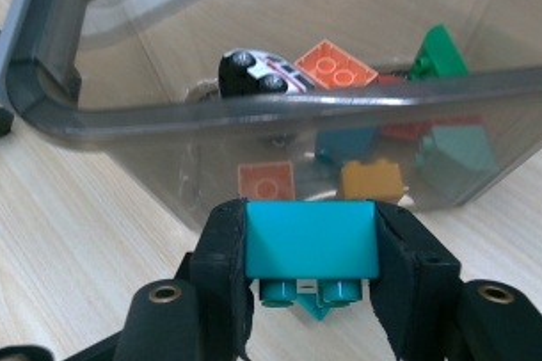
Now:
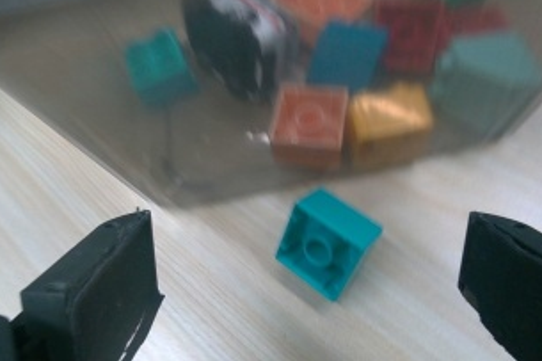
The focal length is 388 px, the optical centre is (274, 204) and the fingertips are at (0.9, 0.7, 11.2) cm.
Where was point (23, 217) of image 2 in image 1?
[73, 223]
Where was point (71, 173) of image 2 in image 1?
[115, 189]
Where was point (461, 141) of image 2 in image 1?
[433, 202]
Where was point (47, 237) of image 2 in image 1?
[93, 242]
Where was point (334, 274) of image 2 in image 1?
[322, 300]
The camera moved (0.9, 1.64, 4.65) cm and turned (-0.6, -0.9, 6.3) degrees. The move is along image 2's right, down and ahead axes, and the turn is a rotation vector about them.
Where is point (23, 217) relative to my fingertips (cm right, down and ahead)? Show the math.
Match in image 1: (73, 223)
Lens distortion: small
Without the rotation = (73, 223) rotated by (0.6, 0.9, -6.3) degrees = (84, 240)
Parallax in x = 84 - 23 = 61 px
Pixels from centre = 84 - 274 = -190 px
Depth = (focal length · move right - pixels from centre · move ahead) / parallax = (388 · 0.9 - (-190) · 4.65) / 61 = (349.2 - (-883.5)) / 61 = 1232.7 / 61 = 20.2 cm
Right of the camera = (x - centre x) · depth / focal length = (23 - 274) · 20.2 / 388 = -13.1 cm
Down from the camera = (y - centre y) · depth / focal length = (217 - 204) · 20.2 / 388 = 0.7 cm
Offset = (right, down, depth) - fingertips = (-13.1, 0.7, 20.2) - (0.9, 0.7, 11.2) = (-14.0, 0.0, 9.0) cm
Between the fingers? no
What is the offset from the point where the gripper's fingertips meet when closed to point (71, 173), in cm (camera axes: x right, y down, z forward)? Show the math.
Match in image 1: (115, 189)
Lens distortion: small
Without the rotation = (115, 189) rotated by (0.6, 0.9, -6.3) degrees = (121, 202)
Parallax in x = 121 - 71 = 50 px
Pixels from centre = 121 - 274 = -153 px
Depth = (focal length · move right - pixels from centre · move ahead) / parallax = (388 · 0.9 - (-153) · 4.65) / 50 = (349.2 - (-711.45)) / 50 = 1060.65 / 50 = 21.2 cm
Right of the camera = (x - centre x) · depth / focal length = (71 - 274) · 21.2 / 388 = -11.1 cm
Down from the camera = (y - centre y) · depth / focal length = (173 - 204) · 21.2 / 388 = -1.7 cm
Offset = (right, down, depth) - fingertips = (-11.1, -1.7, 21.2) - (0.9, 0.7, 11.2) = (-12.0, -2.4, 10.0) cm
Between the fingers? no
